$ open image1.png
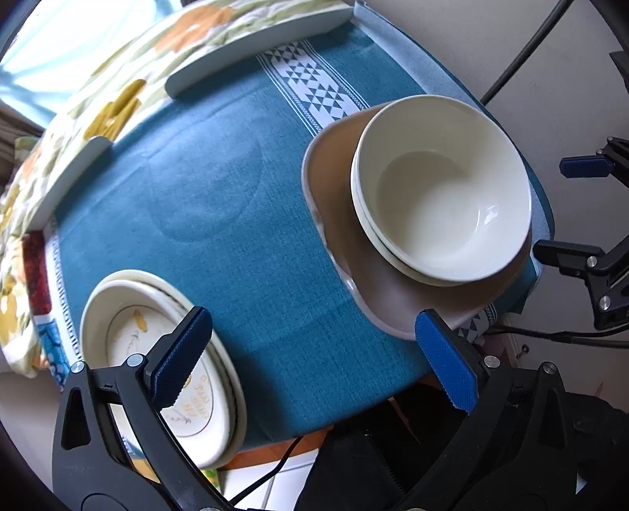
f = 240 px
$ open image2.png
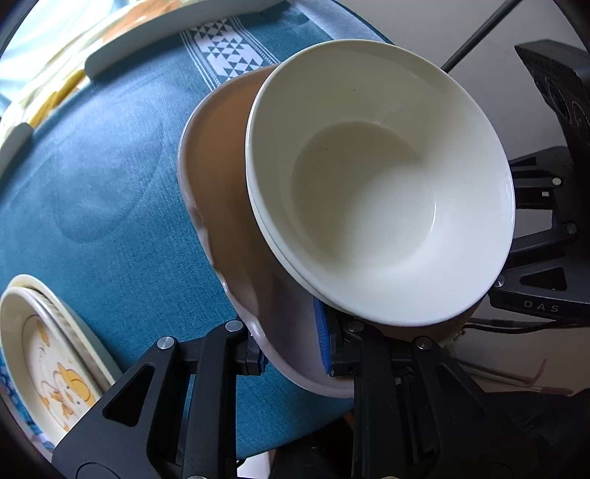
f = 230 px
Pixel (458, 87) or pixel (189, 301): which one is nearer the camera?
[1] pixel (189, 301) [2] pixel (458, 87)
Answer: 2
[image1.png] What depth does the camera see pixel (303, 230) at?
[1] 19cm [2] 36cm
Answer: 1
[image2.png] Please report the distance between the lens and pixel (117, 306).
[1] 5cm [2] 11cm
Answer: 2
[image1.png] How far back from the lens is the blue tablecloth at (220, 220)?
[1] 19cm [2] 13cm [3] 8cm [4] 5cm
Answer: 1
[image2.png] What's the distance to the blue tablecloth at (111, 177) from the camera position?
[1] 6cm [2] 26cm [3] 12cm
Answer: 3
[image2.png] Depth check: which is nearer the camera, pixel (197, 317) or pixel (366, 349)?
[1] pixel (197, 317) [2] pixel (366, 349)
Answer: 2
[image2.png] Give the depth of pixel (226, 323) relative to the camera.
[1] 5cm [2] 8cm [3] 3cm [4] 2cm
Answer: 2
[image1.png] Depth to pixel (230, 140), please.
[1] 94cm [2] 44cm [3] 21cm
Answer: 3
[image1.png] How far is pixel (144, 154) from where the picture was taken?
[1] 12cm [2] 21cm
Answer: 2
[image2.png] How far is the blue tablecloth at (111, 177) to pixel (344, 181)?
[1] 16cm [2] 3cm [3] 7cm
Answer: 1
